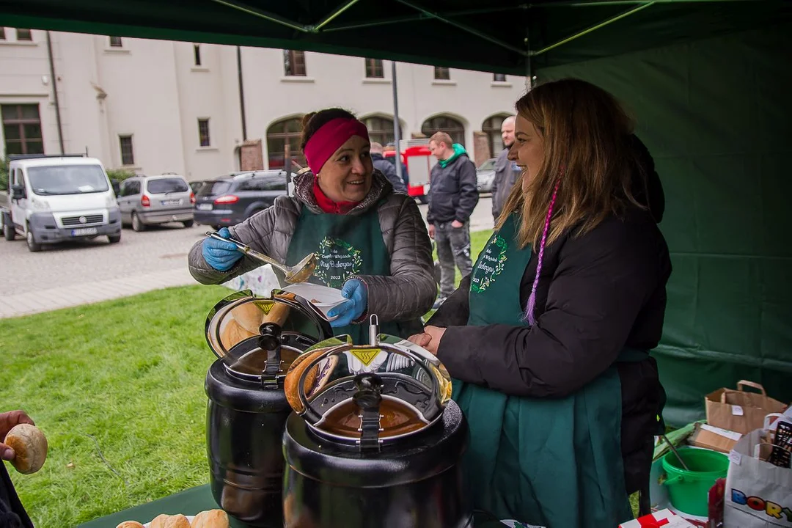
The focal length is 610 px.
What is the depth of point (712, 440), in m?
2.66
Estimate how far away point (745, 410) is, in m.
2.75
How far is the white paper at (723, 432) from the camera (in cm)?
268.0
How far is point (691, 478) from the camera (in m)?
2.35
